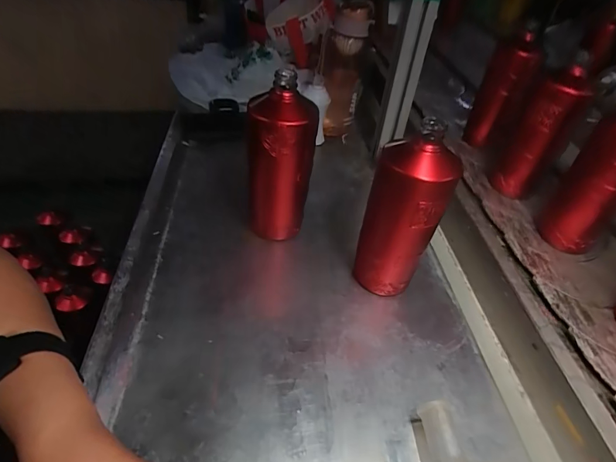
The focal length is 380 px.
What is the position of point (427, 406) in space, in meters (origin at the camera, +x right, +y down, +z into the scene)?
(0.110, 0.162, 0.351)

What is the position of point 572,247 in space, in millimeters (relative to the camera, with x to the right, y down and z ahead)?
(377, 23, 542)

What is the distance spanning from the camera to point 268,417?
357 millimetres

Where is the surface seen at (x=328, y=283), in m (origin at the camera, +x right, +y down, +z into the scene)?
(0.026, 0.068, 0.491)

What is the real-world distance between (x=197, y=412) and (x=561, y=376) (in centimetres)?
37.3

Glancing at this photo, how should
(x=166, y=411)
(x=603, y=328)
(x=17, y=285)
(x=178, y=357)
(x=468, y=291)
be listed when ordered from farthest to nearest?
(x=468, y=291) → (x=603, y=328) → (x=178, y=357) → (x=166, y=411) → (x=17, y=285)

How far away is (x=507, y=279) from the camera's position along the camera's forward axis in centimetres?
48.9

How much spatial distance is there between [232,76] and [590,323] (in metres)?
0.79

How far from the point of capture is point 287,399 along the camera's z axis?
37.4 cm

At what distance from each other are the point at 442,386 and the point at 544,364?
119 mm

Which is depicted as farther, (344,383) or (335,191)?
(335,191)

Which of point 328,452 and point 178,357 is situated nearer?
point 328,452

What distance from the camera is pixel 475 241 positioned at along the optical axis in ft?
1.94

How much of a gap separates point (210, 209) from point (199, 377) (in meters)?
0.27

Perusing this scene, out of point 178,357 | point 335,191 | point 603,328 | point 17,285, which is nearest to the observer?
point 17,285

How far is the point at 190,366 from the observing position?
1.261 feet

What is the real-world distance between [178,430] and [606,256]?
613mm

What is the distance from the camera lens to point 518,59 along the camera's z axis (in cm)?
69.7

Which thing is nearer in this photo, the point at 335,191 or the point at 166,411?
the point at 166,411

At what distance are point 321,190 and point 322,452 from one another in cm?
40.4

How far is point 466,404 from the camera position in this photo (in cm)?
39.3

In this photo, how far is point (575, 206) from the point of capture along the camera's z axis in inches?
20.85

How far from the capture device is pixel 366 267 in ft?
1.57
